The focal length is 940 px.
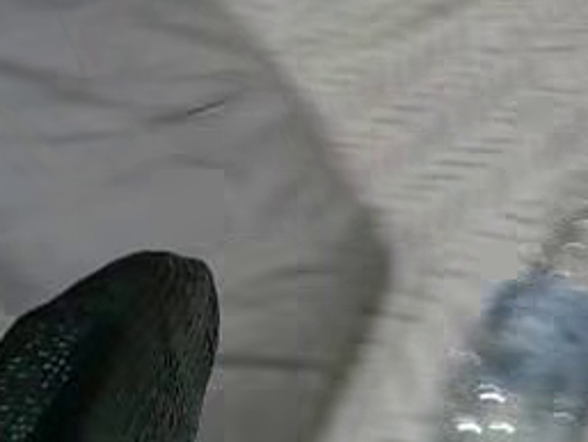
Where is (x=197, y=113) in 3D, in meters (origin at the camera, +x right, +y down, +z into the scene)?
(-0.058, -0.068, 0.606)

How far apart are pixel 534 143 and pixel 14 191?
31.0cm

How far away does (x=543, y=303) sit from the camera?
0.426 meters

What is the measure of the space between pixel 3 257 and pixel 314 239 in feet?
0.620

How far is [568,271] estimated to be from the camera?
46.3 cm

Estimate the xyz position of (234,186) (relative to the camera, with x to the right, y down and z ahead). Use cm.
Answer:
(-3.2, -2.0, 54.1)

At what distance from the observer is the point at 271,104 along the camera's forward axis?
60.2 cm

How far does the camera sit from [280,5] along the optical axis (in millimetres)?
738

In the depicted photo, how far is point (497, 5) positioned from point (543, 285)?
0.931ft

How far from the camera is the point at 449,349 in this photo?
1.479 feet

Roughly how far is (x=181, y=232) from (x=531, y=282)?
0.192 m

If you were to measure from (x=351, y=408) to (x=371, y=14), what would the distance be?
35.0cm

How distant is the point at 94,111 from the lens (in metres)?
0.631

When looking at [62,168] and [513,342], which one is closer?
[513,342]

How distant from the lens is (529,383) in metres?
0.405

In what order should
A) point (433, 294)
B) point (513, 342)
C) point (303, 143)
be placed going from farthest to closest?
point (303, 143)
point (433, 294)
point (513, 342)

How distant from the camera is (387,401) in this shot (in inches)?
17.33

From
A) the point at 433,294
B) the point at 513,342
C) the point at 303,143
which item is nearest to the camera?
the point at 513,342

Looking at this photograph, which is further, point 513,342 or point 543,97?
point 543,97

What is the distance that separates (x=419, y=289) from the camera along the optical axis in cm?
48.7

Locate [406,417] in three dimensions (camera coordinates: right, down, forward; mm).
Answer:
(52, 91, 431)

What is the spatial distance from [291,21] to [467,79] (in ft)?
0.557
